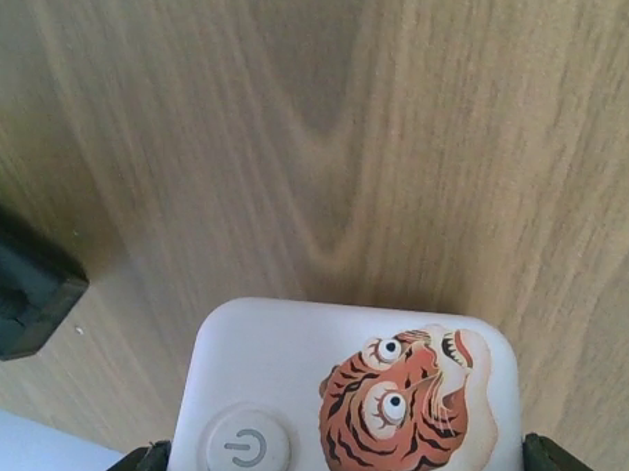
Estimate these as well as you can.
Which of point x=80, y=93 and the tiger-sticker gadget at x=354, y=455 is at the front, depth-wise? tiger-sticker gadget at x=354, y=455
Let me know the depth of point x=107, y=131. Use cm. 12.0
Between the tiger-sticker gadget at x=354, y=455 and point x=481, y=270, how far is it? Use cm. 4.7
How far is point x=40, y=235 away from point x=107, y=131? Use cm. 5.4
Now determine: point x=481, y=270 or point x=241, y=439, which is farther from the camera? point x=481, y=270
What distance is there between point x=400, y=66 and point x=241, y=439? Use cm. 6.1
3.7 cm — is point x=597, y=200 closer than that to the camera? No
